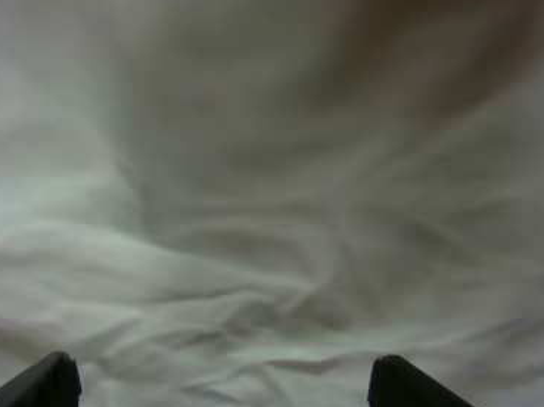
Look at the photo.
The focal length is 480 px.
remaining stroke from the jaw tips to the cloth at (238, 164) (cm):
5
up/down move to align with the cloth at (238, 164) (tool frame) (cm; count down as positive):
-3
